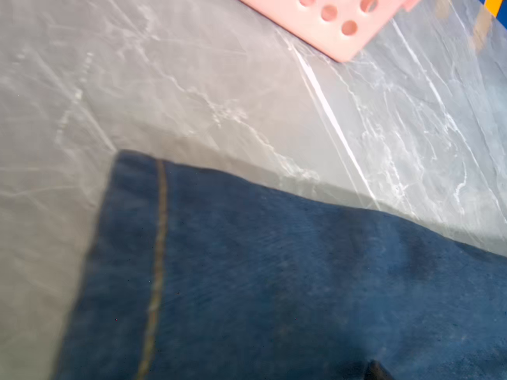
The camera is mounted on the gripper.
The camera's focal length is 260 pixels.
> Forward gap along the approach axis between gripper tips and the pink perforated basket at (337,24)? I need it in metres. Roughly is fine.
0.12 m
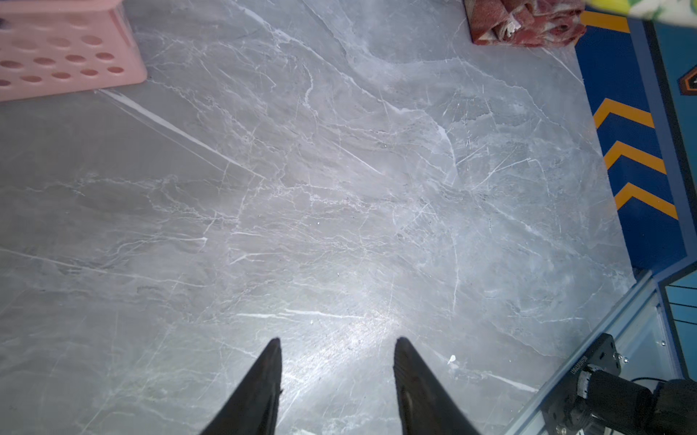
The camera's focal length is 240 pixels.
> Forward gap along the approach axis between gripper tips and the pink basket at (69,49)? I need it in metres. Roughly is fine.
0.11 m
